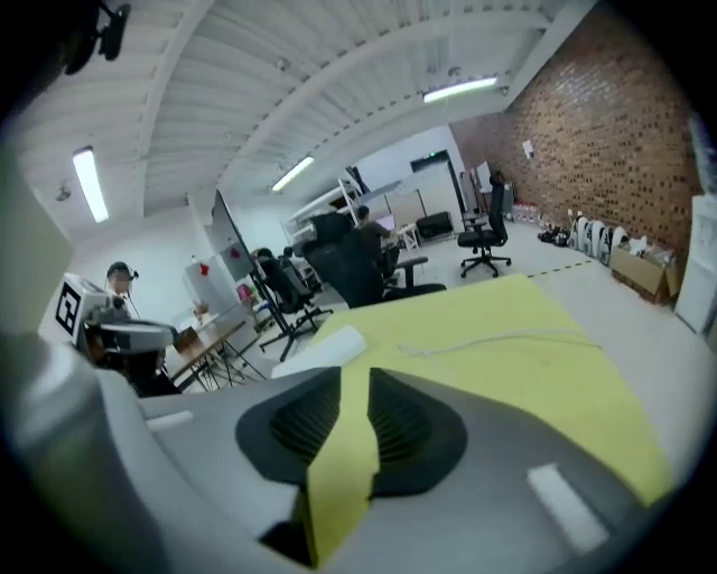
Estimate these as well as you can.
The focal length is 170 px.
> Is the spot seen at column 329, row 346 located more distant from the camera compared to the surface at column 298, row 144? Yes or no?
No.
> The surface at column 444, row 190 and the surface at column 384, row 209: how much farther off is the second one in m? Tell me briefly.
It's 0.94 metres deeper.
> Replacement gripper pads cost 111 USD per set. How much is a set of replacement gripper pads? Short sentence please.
A set of replacement gripper pads costs 111 USD.
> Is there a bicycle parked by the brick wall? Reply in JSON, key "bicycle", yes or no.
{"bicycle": "no"}
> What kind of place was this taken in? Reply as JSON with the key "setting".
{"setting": "indoor office or lab workspace"}
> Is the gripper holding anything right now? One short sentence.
No, the gripper's jaws are open and empty.
